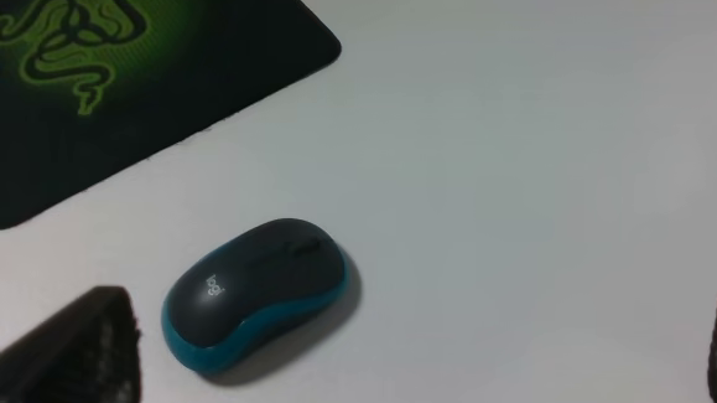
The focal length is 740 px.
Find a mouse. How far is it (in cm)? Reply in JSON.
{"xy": [260, 285], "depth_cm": 37.2}
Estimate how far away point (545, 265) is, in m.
0.41
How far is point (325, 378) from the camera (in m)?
0.38
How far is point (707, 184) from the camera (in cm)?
43.1
